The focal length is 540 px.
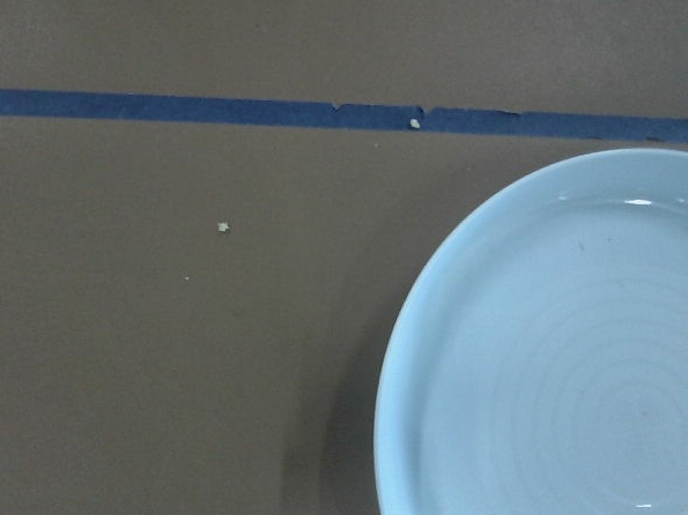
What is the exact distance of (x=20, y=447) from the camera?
166 mm

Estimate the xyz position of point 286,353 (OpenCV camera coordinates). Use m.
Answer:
(-0.019, 0.032, 0.178)

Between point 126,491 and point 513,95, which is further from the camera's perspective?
point 513,95

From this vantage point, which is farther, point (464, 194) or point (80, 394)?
point (464, 194)

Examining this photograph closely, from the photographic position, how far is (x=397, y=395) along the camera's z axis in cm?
16.9

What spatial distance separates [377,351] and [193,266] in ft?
0.223

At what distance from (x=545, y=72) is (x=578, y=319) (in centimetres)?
9.3

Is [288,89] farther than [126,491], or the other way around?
[288,89]

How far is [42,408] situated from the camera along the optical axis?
169 millimetres

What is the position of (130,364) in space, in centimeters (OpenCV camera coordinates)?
(-6.9, 3.5, 17.3)

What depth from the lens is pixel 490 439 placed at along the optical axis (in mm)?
177

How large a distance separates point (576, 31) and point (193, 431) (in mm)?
201

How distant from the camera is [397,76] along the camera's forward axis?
7.79 inches

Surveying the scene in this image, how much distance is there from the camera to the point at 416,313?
6.69 inches

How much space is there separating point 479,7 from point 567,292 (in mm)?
112

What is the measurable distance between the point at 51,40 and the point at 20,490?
0.151 meters

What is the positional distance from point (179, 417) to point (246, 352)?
0.029 meters

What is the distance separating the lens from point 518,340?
0.598ft

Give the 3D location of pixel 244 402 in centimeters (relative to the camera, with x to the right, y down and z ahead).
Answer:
(-3.2, 4.7, 17.4)

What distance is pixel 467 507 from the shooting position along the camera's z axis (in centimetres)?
17.2

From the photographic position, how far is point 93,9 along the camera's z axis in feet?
0.629
